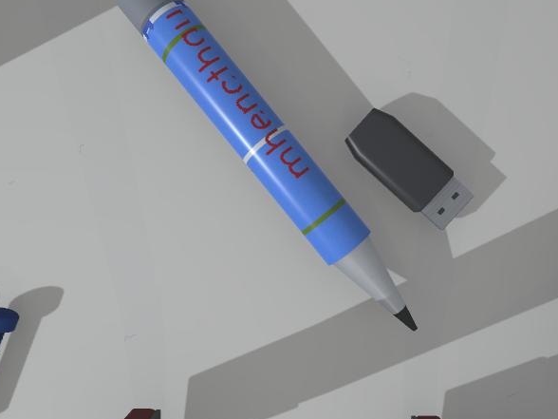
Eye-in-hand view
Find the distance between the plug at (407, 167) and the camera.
136 mm.
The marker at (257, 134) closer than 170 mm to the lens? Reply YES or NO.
YES.
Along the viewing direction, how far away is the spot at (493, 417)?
144 mm.
